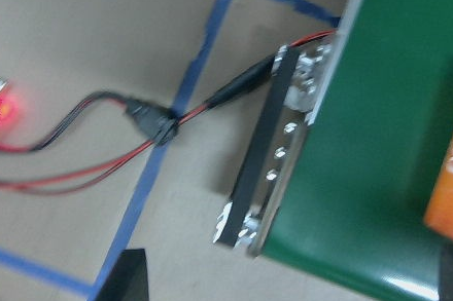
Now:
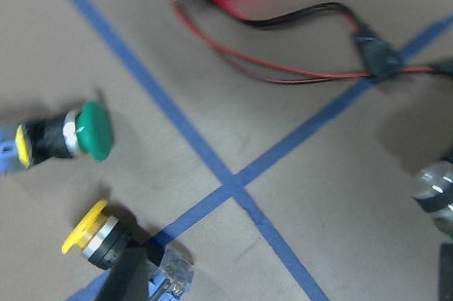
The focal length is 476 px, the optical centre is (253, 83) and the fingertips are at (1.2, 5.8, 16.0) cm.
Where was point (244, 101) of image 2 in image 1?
[67, 216]
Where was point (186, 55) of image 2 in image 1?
out of view
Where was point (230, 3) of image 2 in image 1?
[7, 141]
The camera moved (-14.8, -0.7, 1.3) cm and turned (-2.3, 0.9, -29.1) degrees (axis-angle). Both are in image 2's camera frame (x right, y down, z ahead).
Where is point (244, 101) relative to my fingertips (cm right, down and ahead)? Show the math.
Same point in image 1: (67, 216)
Lens distortion: small
Corrected for the turn = (67, 216) rotated by (2.3, -0.9, 29.1) degrees = (23, 89)
Shift in x = 23 - 244 = -221 px
Pixels from centre = 23 - 253 = -230 px
Depth = (focal length · move right - pixels from centre · move ahead) / shift = (476 · (-14.8) - (-230) · 1.3) / (-221) = (-7044.8 - (-299)) / (-221) = -6745.8 / (-221) = 30.5 cm
Right of the camera = (x - centre x) · depth / focal length = (244 - 253) · 30.5 / 476 = -0.6 cm
Down from the camera = (y - centre y) · depth / focal length = (101 - 83) · 30.5 / 476 = 1.2 cm
From the fingertips = (right, down, depth) - fingertips = (-0.6, 1.2, 30.5) - (1.2, 5.8, 16.0) = (-1.8, -4.6, 14.5) cm
Between the fingers? no
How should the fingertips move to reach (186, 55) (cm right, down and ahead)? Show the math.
Same point in image 1: out of view, so can't triangulate
Estimated depth ≈ 30.0 cm
Right of the camera = (x - centre x) · depth / focal length = (186 - 253) · 30.0 / 476 = -4.2 cm
Down from the camera = (y - centre y) · depth / focal length = (55 - 83) · 30.0 / 476 = -1.8 cm
From the fingertips = (right, down, depth) - fingertips = (-4.2, -1.8, 30.0) - (1.2, 5.8, 16.0) = (-5.4, -7.6, 14.0) cm
Between the fingers? no
